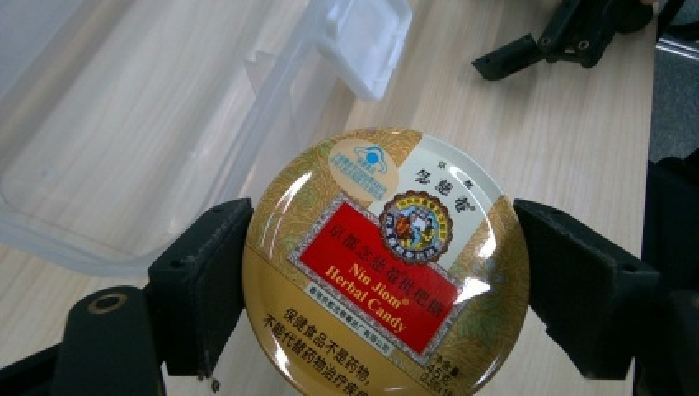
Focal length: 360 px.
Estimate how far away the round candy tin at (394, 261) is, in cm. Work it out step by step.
True size ≈ 6.5 cm
Opposite edges: (244, 261), (526, 261)
Size in pixels = 526 - 244 = 282 px
Depth = focal length × true size / size in pixels = 360 × 6.5 / 282 = 8.3 cm
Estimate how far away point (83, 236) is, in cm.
21.9
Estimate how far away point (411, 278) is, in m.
0.081
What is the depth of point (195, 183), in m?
0.233
